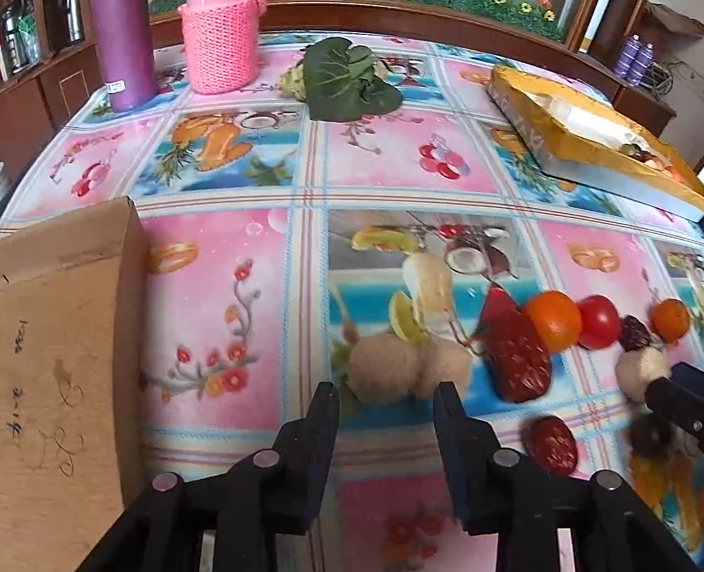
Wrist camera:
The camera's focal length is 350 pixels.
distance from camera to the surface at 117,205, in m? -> 0.149 m
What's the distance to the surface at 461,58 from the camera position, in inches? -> 15.0 in
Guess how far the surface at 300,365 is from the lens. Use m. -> 0.149 m
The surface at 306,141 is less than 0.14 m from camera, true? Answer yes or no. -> no
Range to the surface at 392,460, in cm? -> 12.7 cm
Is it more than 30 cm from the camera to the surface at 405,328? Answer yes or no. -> no
